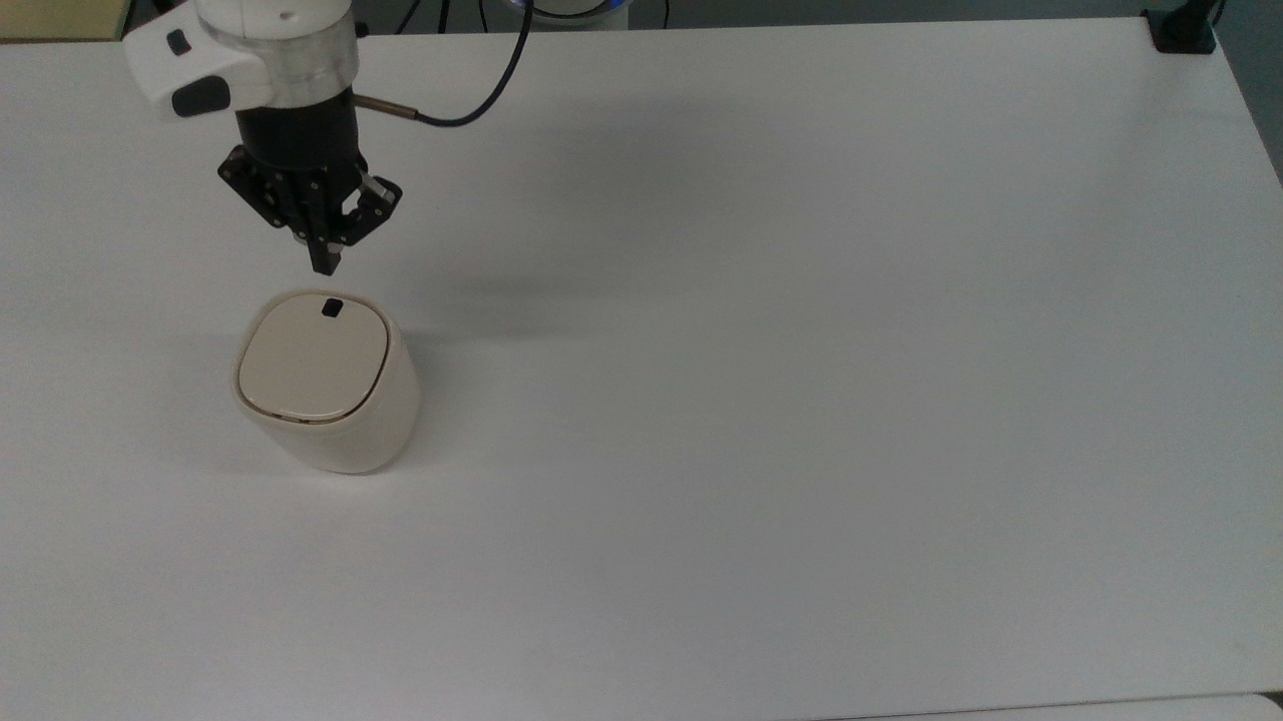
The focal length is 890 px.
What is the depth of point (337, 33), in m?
0.517
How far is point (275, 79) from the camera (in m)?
0.516
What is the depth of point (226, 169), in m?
0.625
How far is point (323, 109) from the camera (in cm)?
55.4
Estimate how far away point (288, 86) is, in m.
0.521
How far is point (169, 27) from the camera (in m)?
0.514
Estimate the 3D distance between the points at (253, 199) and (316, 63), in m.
0.164
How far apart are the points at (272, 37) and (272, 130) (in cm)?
7.2
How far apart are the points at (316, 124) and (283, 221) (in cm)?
12.2
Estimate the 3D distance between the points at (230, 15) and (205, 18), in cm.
2.3
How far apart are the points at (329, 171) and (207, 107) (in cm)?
10.2
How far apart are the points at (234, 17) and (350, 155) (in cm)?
12.5
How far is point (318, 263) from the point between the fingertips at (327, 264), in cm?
1.6
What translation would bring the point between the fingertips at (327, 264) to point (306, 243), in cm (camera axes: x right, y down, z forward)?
-0.7, -1.3, -2.5
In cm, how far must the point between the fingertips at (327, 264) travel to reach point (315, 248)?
3.0
